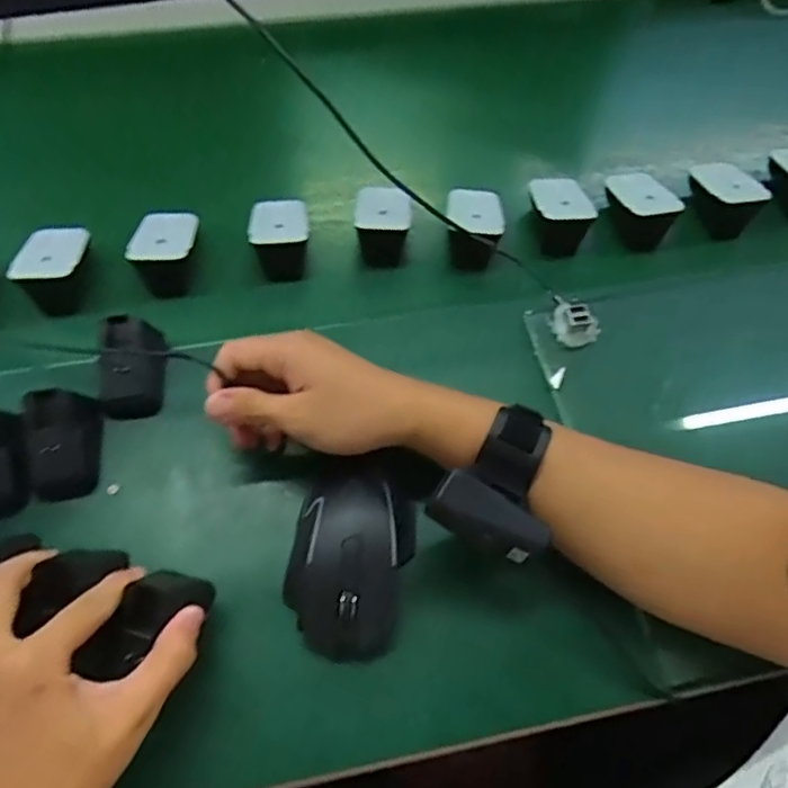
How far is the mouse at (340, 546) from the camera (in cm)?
42.2
